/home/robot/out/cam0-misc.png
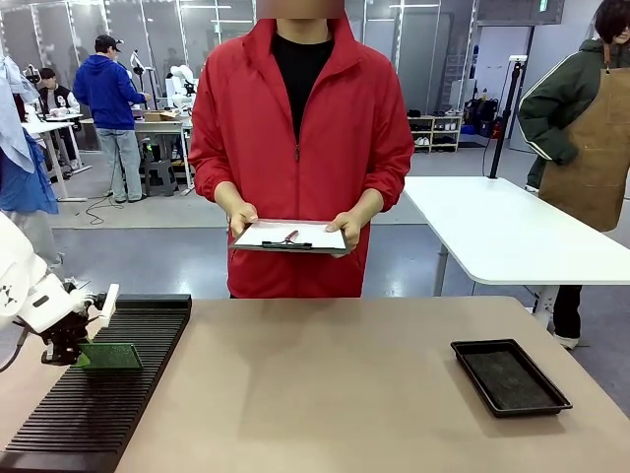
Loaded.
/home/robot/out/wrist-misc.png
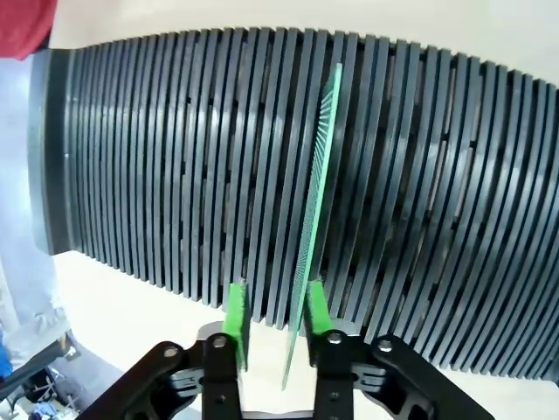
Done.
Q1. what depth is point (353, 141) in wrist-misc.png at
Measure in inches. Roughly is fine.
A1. 6 inches.

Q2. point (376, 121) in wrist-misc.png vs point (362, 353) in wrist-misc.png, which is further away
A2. Point (376, 121) in wrist-misc.png.

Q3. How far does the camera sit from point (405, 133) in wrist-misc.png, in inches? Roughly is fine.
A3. 6 inches.

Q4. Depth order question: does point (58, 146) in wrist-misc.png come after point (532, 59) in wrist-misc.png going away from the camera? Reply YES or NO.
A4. YES.

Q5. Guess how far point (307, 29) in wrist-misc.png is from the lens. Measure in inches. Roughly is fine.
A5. 6 inches.

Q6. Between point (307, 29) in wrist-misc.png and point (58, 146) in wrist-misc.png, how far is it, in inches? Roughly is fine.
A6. 8 inches.

